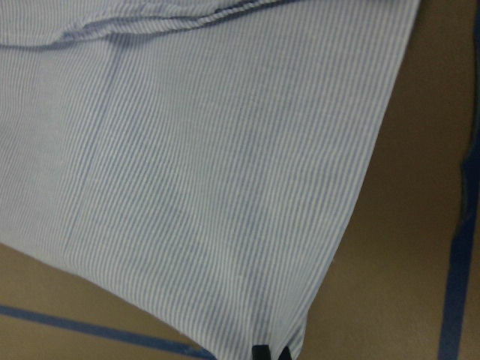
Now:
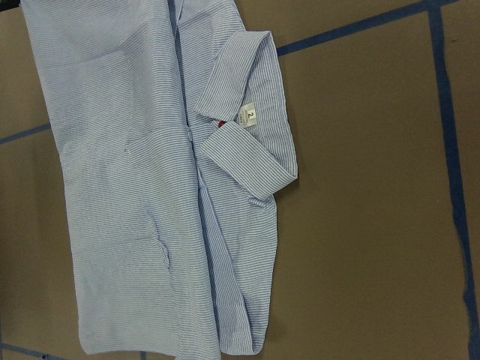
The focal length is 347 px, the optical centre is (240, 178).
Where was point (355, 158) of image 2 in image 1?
out of view
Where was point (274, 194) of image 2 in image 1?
out of view
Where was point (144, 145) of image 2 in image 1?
out of view
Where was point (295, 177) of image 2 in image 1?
out of view
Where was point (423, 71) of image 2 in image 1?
out of view
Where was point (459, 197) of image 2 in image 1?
out of view
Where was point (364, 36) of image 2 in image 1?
out of view
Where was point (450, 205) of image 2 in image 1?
out of view
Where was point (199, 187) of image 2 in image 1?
out of view
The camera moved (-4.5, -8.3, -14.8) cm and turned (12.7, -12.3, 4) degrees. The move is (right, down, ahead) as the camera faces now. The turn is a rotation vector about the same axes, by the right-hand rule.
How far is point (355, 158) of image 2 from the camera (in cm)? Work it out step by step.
Match in image 1: out of view, so can't triangulate
Depth ≈ 33.4 cm
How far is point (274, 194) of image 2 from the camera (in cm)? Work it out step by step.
Match in image 1: out of view, so can't triangulate
Depth ≈ 37.7 cm
